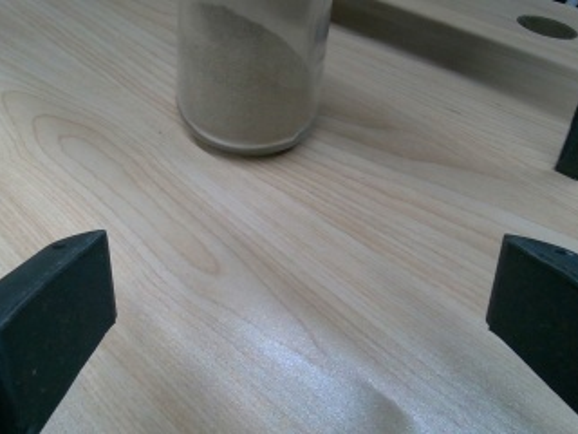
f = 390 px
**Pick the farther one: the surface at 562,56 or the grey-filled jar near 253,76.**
The surface at 562,56

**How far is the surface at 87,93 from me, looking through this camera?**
19.1 centimetres

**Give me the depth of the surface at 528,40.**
30.7 centimetres

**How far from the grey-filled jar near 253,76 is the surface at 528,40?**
26.1 centimetres

